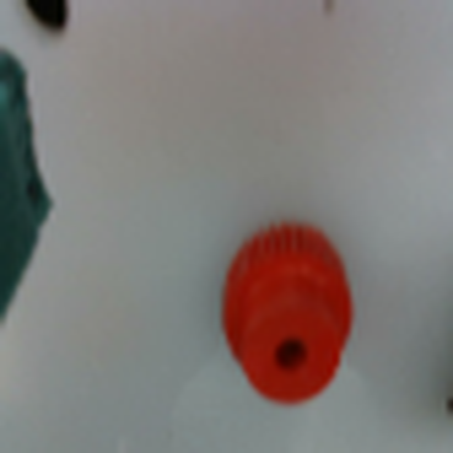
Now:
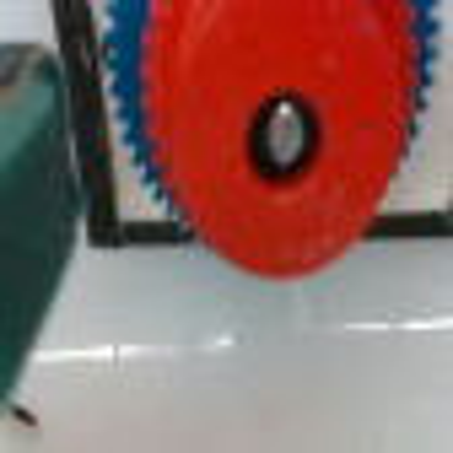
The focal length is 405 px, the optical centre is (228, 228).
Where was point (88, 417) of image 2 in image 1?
out of view
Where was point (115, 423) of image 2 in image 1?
out of view
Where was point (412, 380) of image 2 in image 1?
out of view
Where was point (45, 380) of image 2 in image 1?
out of view
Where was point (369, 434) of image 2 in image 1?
out of view
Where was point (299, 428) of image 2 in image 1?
out of view
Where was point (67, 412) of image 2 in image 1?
out of view
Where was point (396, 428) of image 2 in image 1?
out of view
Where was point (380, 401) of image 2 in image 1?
out of view
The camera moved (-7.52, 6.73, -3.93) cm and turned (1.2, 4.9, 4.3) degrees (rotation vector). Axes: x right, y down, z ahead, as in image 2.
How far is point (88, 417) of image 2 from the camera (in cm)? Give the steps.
Same point in image 1: out of view, so can't triangulate
Depth by eye ≈ 35.6 cm
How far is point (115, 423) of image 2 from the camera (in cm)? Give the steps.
Same point in image 1: out of view, so can't triangulate
Depth by eye ≈ 35.8 cm
